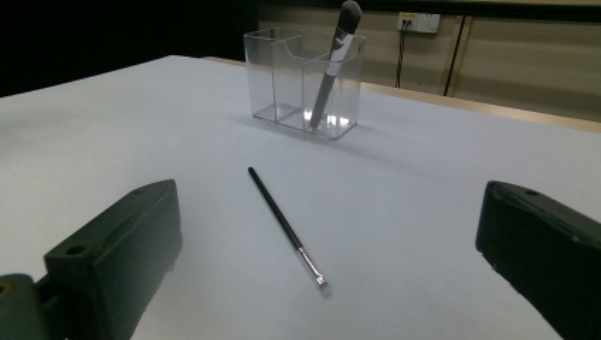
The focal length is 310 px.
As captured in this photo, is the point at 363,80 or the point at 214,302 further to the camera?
the point at 363,80

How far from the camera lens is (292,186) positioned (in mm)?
273

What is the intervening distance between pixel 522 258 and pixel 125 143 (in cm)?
37.1

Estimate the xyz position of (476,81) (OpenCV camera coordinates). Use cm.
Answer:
(78.5, -38.9, 135.5)

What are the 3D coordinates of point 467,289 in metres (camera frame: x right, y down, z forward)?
(0.100, 0.072, 0.183)

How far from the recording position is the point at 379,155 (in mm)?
314

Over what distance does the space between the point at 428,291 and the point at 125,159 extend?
30.0 cm

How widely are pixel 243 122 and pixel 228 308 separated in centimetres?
25.4

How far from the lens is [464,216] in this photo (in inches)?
9.32

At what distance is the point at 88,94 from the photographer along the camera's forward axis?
1.593 ft

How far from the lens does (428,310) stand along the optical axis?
0.172 meters

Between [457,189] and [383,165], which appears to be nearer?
[457,189]

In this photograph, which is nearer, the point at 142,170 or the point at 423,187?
the point at 423,187

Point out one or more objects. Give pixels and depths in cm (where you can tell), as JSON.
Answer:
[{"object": "thick makeup brush", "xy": [333, 58], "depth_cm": 29.9}, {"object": "clear plastic organizer", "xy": [305, 84]}, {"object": "thin black brush", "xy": [284, 225], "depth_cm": 22.7}]

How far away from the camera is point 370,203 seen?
252mm

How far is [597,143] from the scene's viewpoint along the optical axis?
32.5cm

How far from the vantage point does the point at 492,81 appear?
4.345ft

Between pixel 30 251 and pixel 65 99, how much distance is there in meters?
0.342
